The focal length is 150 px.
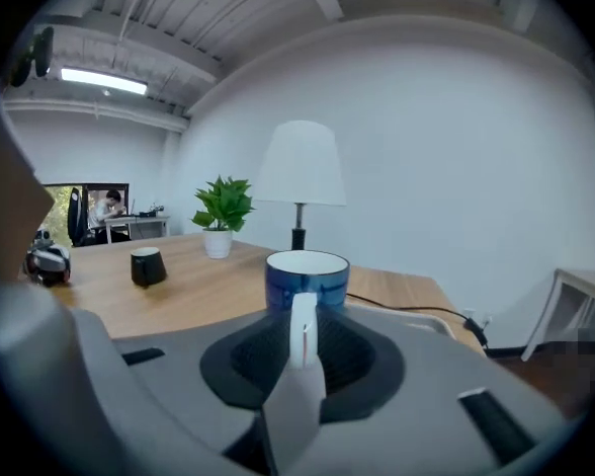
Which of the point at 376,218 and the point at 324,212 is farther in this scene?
the point at 324,212

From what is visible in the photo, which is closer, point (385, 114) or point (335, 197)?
point (335, 197)

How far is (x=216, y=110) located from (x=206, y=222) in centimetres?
194.5

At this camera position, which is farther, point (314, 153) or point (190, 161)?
point (190, 161)

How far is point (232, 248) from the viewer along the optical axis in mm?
629

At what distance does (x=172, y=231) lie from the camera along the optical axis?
2.229 metres

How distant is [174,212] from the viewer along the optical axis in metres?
2.144

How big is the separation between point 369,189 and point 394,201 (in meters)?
0.149

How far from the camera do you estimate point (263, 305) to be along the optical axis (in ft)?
0.904

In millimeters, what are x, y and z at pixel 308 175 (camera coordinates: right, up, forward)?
(17, 104, 243)

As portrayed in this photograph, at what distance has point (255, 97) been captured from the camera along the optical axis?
1.105 meters

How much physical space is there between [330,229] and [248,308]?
0.763 meters

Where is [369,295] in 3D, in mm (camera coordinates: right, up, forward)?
(160, -130, 313)

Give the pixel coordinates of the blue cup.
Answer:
(307,279)

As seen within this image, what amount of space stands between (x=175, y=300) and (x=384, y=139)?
109.0cm

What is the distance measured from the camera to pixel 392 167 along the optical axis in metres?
0.702

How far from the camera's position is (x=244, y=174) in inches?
48.81

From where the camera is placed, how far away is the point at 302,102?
0.894 meters
